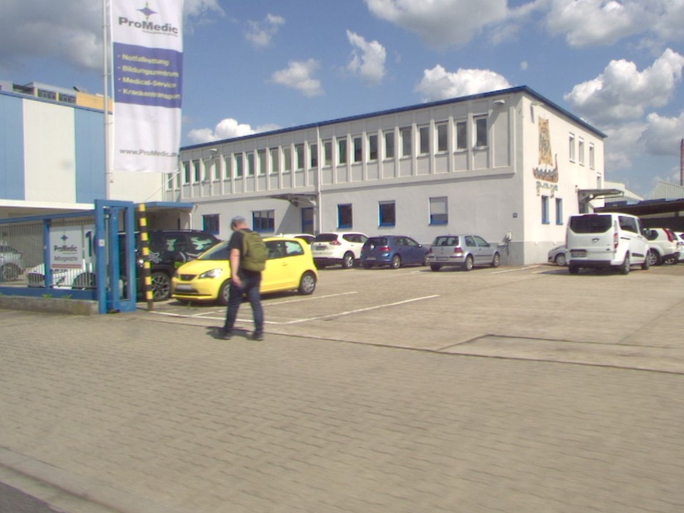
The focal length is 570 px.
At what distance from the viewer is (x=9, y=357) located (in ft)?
26.6

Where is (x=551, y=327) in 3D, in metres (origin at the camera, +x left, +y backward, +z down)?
(-3.23, -8.39, 1.06)

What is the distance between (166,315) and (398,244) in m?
14.9

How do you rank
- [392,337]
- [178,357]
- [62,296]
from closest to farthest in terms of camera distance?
1. [178,357]
2. [392,337]
3. [62,296]

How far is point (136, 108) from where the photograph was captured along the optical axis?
42.9ft

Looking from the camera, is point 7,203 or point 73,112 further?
point 73,112

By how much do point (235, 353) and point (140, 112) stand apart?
774 cm

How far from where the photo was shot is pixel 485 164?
2587 cm

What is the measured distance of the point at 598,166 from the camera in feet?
112

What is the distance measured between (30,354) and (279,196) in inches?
981

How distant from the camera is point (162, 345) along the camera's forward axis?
8271 mm

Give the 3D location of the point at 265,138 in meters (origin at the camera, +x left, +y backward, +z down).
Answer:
(4.57, -35.53, -6.93)

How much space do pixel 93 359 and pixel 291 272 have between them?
22.6 feet

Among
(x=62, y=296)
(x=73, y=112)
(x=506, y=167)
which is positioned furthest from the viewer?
(x=73, y=112)

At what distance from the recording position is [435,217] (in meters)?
27.7

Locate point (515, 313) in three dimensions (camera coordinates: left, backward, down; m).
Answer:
(-3.13, -9.95, 1.00)

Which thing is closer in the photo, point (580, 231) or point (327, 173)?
point (580, 231)

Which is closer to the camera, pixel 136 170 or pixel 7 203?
pixel 136 170

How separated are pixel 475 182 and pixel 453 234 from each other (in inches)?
103

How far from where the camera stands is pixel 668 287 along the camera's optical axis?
13499 millimetres

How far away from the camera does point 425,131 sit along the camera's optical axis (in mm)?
31049

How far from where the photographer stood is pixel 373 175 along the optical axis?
30207mm

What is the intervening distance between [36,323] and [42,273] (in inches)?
122
